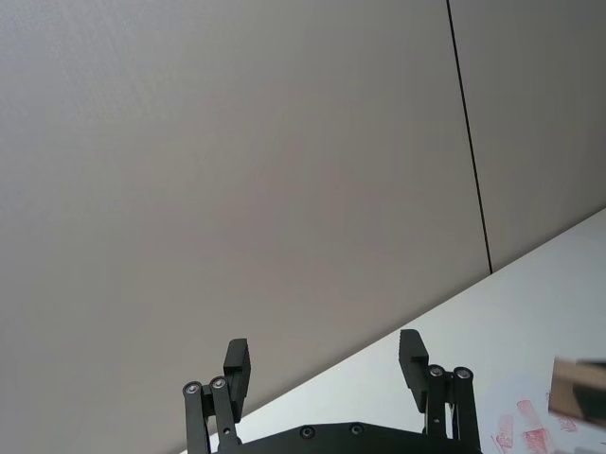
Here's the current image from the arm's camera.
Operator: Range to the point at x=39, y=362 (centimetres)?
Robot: From the lens, the point at x=39, y=362 is about 32 cm away.
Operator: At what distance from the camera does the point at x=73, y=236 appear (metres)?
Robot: Relative to the camera, the point at x=73, y=236 sits at a depth of 0.32 m.
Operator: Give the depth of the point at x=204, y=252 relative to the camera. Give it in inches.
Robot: Relative to the camera, the point at x=204, y=252 sits at a depth of 14 in.
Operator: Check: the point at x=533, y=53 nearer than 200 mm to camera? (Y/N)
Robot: N.
